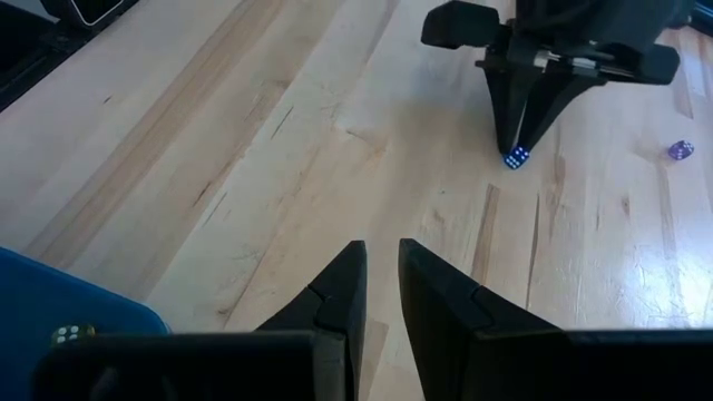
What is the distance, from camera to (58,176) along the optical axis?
0.703 feet

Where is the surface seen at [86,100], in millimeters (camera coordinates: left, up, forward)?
(180, 66, 240)

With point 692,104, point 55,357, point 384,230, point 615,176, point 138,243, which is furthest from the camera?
point 692,104

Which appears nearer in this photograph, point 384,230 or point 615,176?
point 384,230

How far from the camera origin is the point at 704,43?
0.487 meters

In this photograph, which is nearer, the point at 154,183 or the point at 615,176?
the point at 154,183

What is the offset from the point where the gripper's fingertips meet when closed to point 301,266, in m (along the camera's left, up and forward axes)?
(0.043, -0.024, 0.116)

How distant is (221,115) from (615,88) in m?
0.409

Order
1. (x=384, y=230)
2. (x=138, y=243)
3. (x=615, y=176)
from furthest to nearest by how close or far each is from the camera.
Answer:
(x=615, y=176), (x=384, y=230), (x=138, y=243)

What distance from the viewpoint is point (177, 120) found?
25.0cm

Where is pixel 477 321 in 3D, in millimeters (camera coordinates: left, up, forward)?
(-21, -20, 60)

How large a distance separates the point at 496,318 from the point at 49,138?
27.5 cm

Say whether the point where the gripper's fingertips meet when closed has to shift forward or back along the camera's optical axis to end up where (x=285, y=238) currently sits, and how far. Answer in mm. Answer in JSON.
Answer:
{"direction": "forward", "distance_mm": 121}

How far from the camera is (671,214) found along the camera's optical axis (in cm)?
32.3

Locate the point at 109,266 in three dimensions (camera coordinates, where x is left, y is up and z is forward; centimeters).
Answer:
(13.6, -3.8, 19.9)

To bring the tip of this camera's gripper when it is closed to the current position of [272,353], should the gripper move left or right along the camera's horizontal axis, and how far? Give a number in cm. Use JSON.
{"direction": "left", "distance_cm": 1.8}

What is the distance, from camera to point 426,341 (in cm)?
8.0

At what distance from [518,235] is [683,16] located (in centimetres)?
16.4

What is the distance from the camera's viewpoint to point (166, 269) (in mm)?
206

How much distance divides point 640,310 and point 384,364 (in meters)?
0.206

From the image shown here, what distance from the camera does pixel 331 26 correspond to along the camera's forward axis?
1.085ft

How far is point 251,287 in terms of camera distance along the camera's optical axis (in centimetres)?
21.2

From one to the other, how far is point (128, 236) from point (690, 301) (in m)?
0.408

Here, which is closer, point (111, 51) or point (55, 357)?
point (55, 357)

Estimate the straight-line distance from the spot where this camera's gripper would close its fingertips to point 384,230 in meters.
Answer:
0.141

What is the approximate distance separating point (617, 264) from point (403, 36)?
27.1 centimetres

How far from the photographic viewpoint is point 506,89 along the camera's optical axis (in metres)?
0.282
